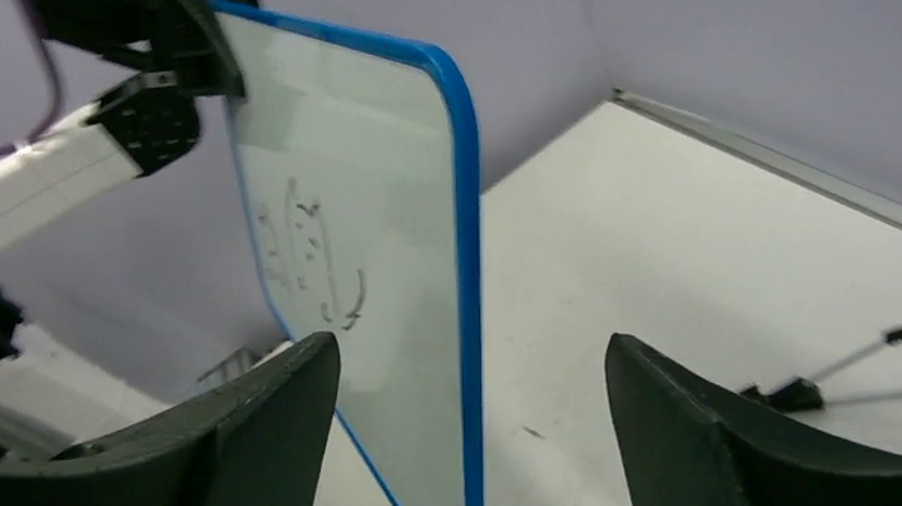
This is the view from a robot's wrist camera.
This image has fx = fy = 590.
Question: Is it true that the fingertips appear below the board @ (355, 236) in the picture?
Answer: Yes.

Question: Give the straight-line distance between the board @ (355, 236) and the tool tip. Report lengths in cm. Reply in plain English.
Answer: Distance from the claw tips to the board @ (355, 236) is estimated at 8.5 centimetres.

